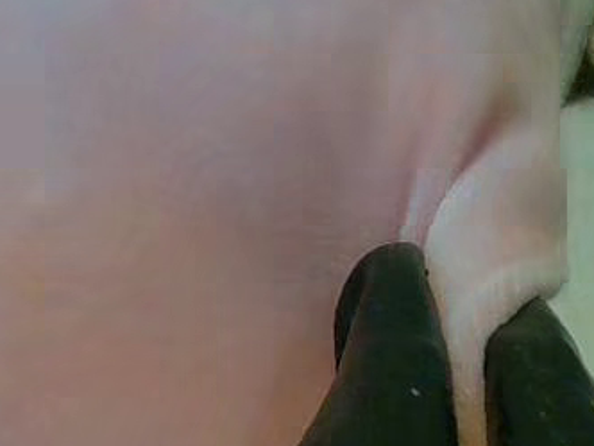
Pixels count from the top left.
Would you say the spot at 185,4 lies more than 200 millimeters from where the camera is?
No.

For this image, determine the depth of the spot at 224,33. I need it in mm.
114

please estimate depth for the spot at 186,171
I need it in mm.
107

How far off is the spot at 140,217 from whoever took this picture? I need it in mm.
105

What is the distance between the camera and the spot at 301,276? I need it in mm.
103

